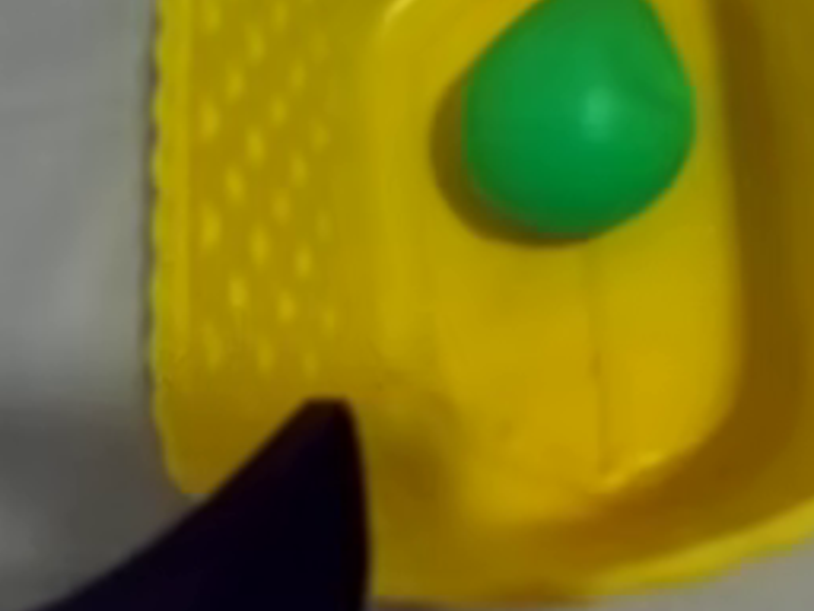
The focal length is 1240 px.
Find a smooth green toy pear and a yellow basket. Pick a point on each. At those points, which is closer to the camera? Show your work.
Smooth green toy pear: at (577, 90), depth ≈ 33.5 cm
Yellow basket: at (615, 389), depth ≈ 37.8 cm
Compare the depths: 33.5 < 37.8
Closer: smooth green toy pear
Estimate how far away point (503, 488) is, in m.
0.372
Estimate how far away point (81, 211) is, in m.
0.416
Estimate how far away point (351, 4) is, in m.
0.409
